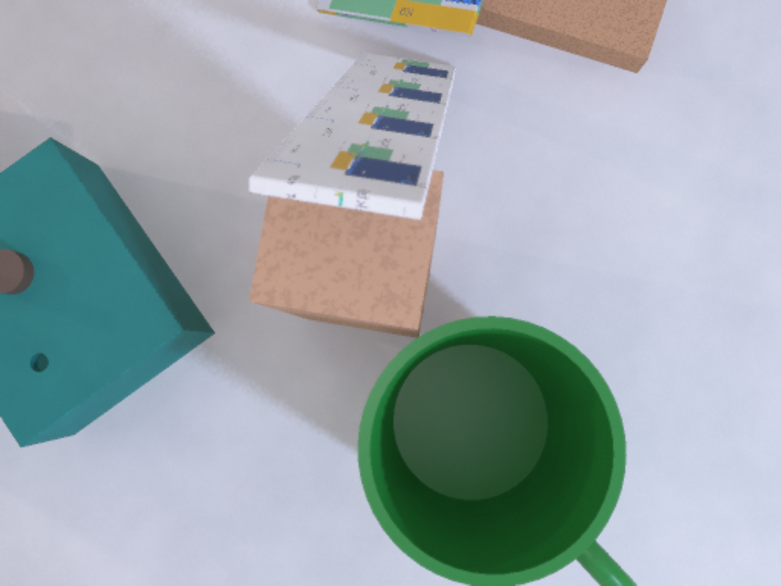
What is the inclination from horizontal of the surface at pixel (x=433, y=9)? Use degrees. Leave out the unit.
18
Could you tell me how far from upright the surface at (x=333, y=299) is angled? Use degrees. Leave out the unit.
90
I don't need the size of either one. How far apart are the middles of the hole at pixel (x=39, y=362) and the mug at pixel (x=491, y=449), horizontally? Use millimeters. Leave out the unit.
189
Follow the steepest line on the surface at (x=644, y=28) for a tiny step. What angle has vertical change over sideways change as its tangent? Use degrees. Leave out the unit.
0
